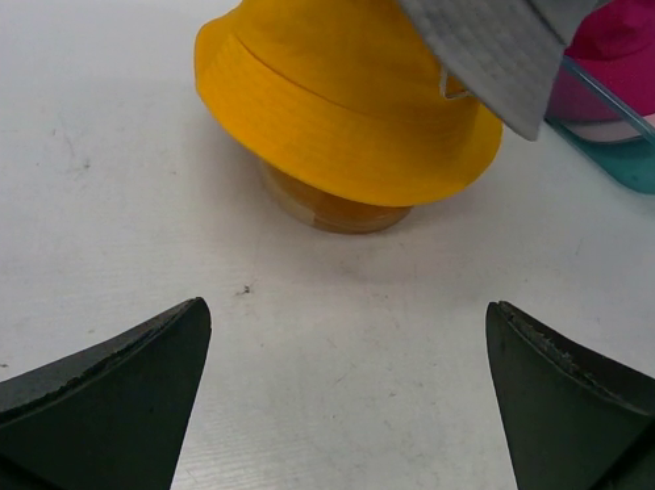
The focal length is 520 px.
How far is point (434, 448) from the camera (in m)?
0.36
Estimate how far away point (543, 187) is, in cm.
53.1
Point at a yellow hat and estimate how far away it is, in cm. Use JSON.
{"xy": [318, 74], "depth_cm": 30.4}
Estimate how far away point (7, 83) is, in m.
0.43
